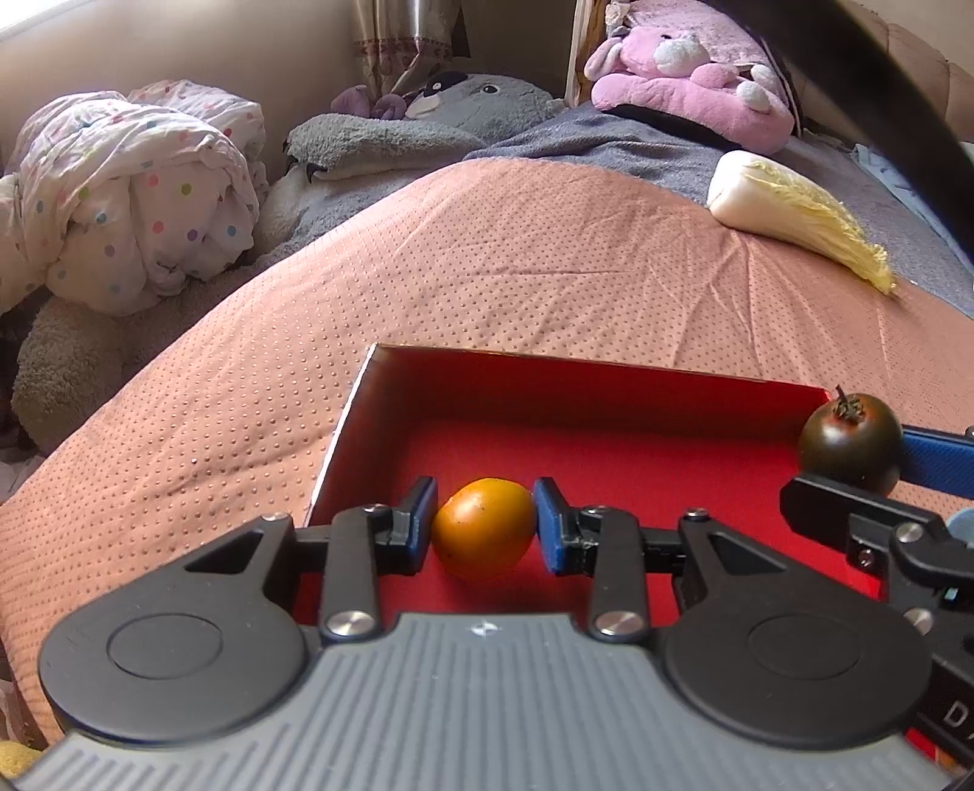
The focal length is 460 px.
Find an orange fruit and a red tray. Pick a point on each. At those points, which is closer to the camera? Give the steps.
Orange fruit: pixel (485, 526), depth: about 12.9 cm
Red tray: pixel (654, 443), depth: about 21.0 cm
Comparison: 12.9 < 21.0
Closer: orange fruit
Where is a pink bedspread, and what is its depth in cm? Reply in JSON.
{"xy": [488, 254], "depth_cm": 31.4}
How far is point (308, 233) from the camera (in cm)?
71.7
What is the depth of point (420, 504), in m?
0.12
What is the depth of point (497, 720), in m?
0.04
